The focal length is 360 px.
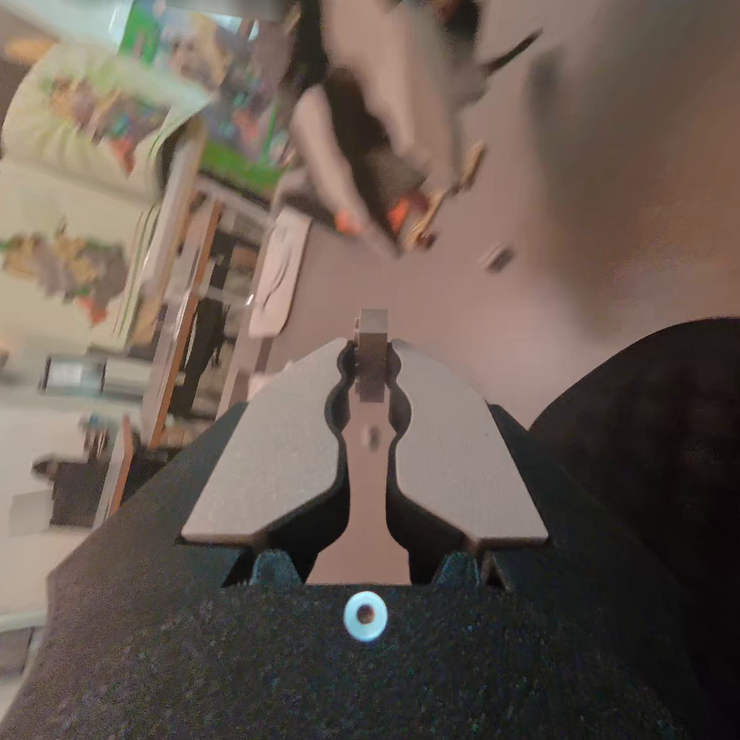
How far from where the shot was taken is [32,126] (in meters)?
0.409

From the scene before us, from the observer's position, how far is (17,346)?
437.9 cm

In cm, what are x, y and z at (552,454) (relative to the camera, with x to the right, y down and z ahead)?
(8.4, 3.9, 16.4)

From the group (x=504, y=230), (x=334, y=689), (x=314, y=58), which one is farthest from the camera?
(x=504, y=230)

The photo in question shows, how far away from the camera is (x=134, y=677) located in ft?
0.141

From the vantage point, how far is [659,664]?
4.8 cm

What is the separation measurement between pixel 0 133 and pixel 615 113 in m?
0.633

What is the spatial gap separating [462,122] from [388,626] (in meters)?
0.348

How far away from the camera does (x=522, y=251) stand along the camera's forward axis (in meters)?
0.221

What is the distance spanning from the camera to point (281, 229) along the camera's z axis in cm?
59.2

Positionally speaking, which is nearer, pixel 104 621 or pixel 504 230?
pixel 104 621

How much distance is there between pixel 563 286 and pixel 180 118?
0.479m

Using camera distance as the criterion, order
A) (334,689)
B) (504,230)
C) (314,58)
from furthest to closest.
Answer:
1. (504,230)
2. (314,58)
3. (334,689)

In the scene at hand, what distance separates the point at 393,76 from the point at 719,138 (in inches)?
5.77

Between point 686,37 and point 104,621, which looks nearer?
point 104,621

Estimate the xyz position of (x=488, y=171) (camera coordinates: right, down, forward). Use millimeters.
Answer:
(85, -143, 258)

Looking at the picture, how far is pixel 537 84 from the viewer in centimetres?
23.8

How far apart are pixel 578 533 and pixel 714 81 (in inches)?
8.59

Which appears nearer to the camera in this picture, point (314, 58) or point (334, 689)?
point (334, 689)

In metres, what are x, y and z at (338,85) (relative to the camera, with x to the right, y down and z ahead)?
(-0.014, -0.127, 0.159)

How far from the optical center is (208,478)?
73 mm

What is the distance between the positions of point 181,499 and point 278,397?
0.111 feet

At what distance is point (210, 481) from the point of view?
72mm
